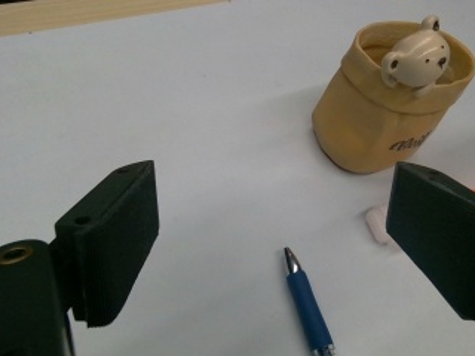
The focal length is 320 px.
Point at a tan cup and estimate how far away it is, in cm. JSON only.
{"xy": [376, 122], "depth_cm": 19.5}
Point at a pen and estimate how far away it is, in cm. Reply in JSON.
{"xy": [312, 321], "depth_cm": 16.3}
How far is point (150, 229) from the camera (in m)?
0.095
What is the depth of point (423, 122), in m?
0.196
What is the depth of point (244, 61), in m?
0.296
